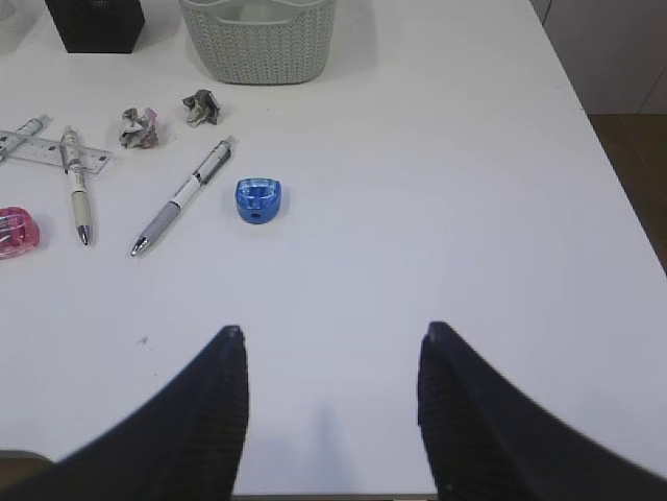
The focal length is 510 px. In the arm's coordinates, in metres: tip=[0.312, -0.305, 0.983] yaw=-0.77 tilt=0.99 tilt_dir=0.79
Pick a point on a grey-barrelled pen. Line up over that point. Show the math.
Grey-barrelled pen: at (180, 196)
Spot straight below the gripper: (321, 471)
Gap right in the image ≈ -0.116 m
Gap up in the image ≈ 0.214 m
Image right, in the arm's axes = (cos(yaw), sin(yaw)) = (cos(-0.77), sin(-0.77)) = (0.718, -0.696)
Image up, in the arm's axes = (-sin(yaw), cos(yaw)) = (0.696, 0.718)
Move = gap right · image right + gap up · image up = -0.116 · (0.718, -0.696) + 0.214 · (0.696, 0.718) = (0.066, 0.234) m
Target = tip + move = (0.312, -0.305) + (0.066, 0.234) = (0.378, -0.071) m
Distance to move = √(0.066² + 0.234²) = 0.243 m
Already lined up (within 0.02 m)? 0.243 ≥ 0.02, so no
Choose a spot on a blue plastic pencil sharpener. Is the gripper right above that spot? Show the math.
Blue plastic pencil sharpener: at (257, 198)
Spot straight below the gripper: (321, 471)
Gap right in the image ≈ -0.049 m
Gap up in the image ≈ 0.203 m
Image right, in the arm's axes = (cos(yaw), sin(yaw)) = (cos(-0.77), sin(-0.77)) = (0.718, -0.696)
Image up, in the arm's axes = (-sin(yaw), cos(yaw)) = (0.696, 0.718)
Move = gap right · image right + gap up · image up = -0.049 · (0.718, -0.696) + 0.203 · (0.696, 0.718) = (0.106, 0.180) m
Target = tip + move = (0.312, -0.305) + (0.106, 0.180) = (0.418, -0.125) m
Distance to move = √(0.106² + 0.180²) = 0.209 m
Lined up (within 0.02 m)? 0.209 ≥ 0.02, so no
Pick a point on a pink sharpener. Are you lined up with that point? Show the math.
Pink sharpener: at (13, 230)
Spot straight below the gripper: (321, 471)
Gap right in the image ≈ -0.236 m
Gap up in the image ≈ 0.176 m
Image right, in the arm's axes = (cos(yaw), sin(yaw)) = (cos(-0.77), sin(-0.77)) = (0.718, -0.696)
Image up, in the arm's axes = (-sin(yaw), cos(yaw)) = (0.696, 0.718)
Move = gap right · image right + gap up · image up = -0.236 · (0.718, -0.696) + 0.176 · (0.696, 0.718) = (-0.047, 0.291) m
Target = tip + move = (0.312, -0.305) + (-0.047, 0.291) = (0.265, -0.014) m
Distance to move = √((-0.047)² + 0.291²) = 0.295 m
Lined up (within 0.02 m)? 0.295 ≥ 0.02, so no
